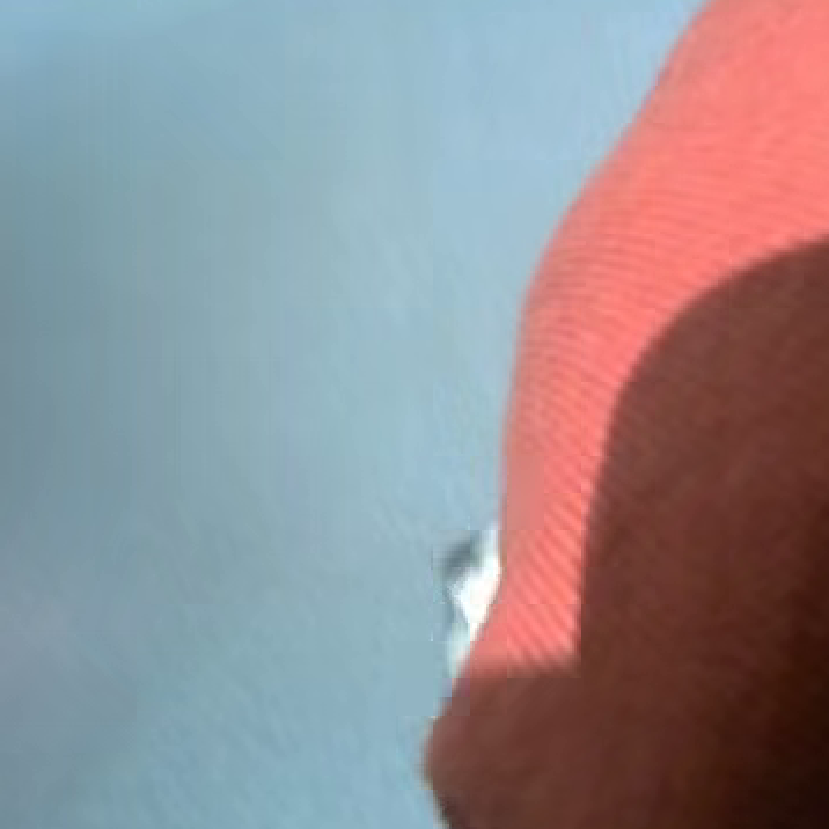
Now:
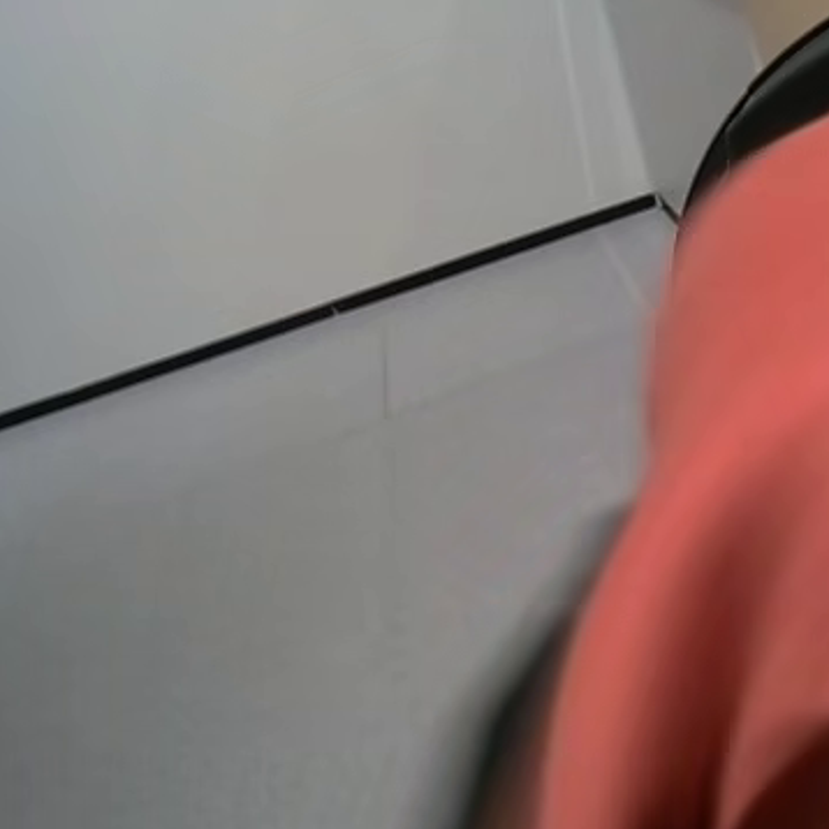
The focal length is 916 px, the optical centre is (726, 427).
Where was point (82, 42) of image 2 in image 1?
out of view
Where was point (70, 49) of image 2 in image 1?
out of view
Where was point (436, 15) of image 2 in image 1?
out of view
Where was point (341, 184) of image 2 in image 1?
out of view
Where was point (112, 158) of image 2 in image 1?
out of view
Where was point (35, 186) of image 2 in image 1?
out of view
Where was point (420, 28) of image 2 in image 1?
out of view
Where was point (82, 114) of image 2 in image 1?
out of view
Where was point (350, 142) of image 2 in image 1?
out of view
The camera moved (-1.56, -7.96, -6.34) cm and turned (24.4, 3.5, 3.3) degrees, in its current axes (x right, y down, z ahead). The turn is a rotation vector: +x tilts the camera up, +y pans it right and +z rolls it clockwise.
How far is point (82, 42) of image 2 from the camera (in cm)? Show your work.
In image 1: out of view, so can't triangulate
Depth by eye ≈ 121.7 cm
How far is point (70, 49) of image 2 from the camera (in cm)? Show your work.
In image 1: out of view, so can't triangulate
Depth by eye ≈ 121.8 cm
